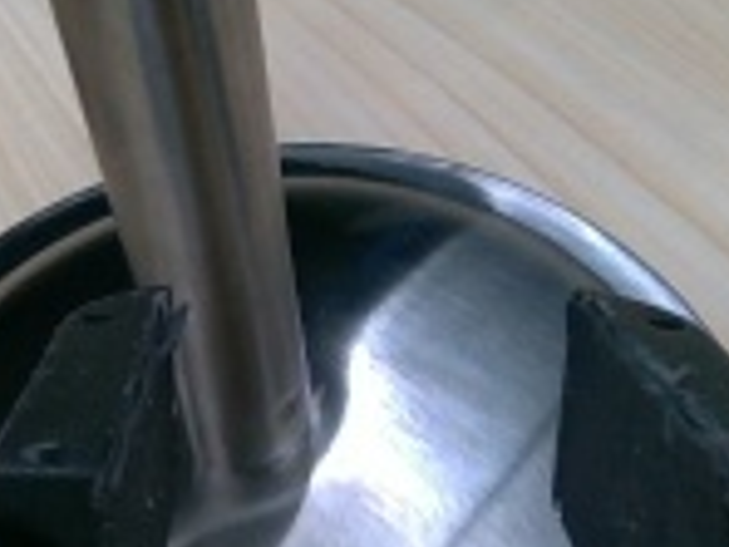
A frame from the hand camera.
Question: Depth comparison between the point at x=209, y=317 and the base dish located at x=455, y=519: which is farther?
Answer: base dish located at x=455, y=519

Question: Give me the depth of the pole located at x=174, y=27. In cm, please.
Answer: 7.8

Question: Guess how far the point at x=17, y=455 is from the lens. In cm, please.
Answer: 6.9

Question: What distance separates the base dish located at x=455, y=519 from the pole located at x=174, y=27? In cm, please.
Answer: 9.5

